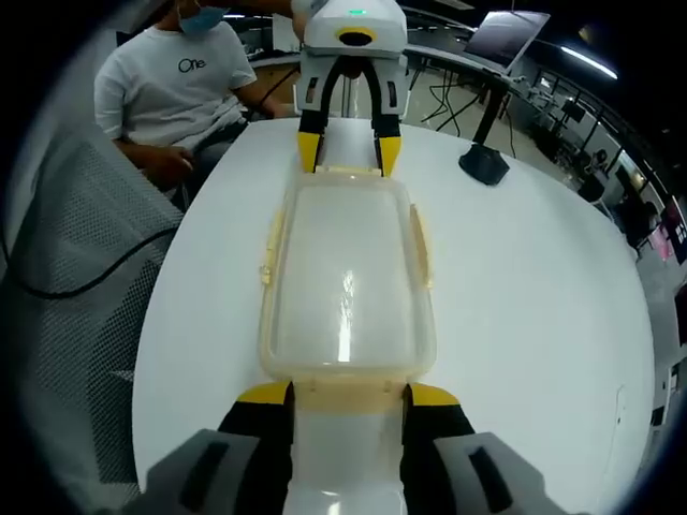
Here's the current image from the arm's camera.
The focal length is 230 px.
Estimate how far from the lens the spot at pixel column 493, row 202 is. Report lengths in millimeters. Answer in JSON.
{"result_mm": 222}
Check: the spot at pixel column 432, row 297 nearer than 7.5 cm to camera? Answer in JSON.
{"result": false}
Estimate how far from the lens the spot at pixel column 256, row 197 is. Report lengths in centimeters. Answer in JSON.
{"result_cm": 19.6}
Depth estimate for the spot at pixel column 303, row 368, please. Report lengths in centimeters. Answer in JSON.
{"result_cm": 12.7}
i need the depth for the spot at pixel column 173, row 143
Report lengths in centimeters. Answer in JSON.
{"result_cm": 38.9}
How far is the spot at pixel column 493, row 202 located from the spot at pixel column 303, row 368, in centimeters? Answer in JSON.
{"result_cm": 26.9}
